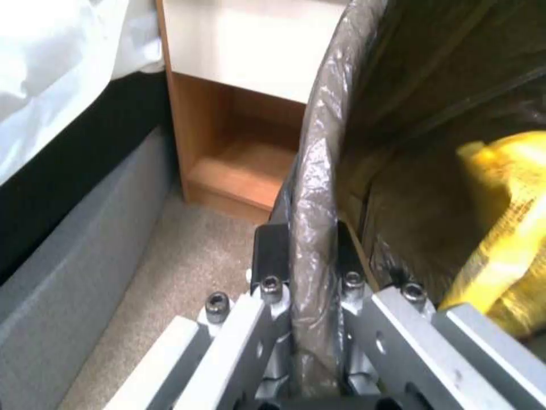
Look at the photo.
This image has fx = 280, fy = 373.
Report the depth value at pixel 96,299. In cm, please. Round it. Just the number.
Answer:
52
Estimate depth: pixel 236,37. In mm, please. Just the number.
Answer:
506
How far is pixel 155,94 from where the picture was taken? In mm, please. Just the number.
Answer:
596
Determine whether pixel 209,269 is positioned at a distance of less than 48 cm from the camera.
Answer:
No.
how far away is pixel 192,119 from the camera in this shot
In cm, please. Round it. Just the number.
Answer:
70
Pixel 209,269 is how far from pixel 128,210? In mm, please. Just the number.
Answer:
200
